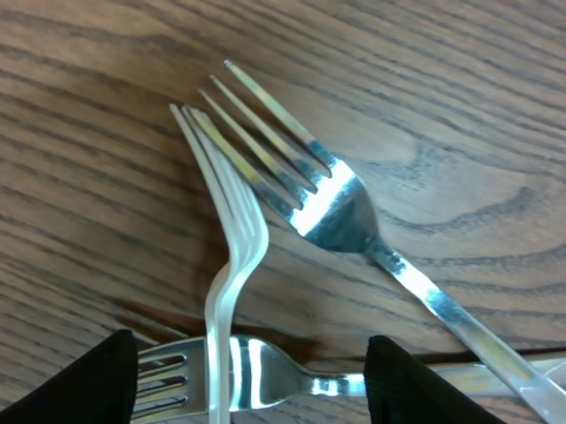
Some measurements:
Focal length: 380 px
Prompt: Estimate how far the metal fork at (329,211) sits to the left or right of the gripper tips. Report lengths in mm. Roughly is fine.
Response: 25 right

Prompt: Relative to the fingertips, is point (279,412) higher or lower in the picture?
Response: lower

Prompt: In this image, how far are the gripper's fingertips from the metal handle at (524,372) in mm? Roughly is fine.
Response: 95

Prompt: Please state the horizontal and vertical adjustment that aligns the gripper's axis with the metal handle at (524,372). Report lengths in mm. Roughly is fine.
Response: 89 right, 29 down

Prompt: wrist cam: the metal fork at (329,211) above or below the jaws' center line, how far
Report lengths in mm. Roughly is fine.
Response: 20 up

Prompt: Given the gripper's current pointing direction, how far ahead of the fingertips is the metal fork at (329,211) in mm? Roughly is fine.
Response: 38

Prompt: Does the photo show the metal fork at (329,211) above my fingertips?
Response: yes

